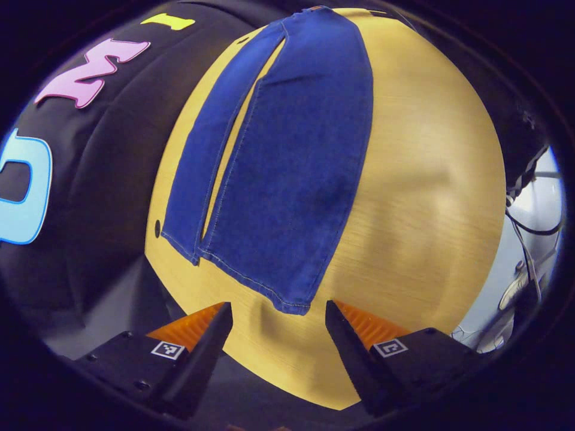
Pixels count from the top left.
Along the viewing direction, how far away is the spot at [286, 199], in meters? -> roughly 0.190m
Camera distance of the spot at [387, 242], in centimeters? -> roughly 13.5cm
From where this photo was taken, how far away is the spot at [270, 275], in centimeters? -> roughly 19.0cm
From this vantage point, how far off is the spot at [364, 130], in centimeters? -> roughly 15.0cm
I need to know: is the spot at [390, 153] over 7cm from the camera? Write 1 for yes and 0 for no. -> 1
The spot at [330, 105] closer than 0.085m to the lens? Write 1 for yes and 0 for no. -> 0
